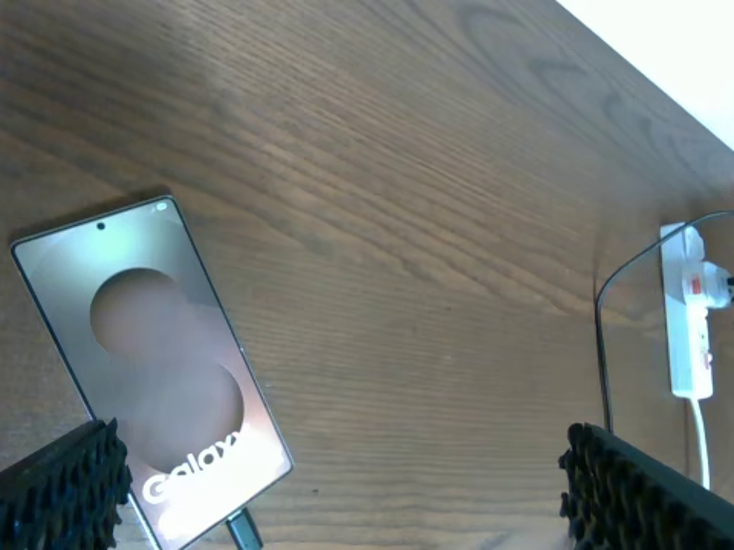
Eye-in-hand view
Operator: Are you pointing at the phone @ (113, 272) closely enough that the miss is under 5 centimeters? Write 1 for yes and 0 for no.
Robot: 0
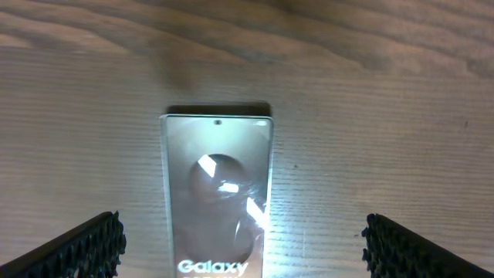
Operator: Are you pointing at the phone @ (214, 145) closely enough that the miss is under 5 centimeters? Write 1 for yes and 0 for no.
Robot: 1
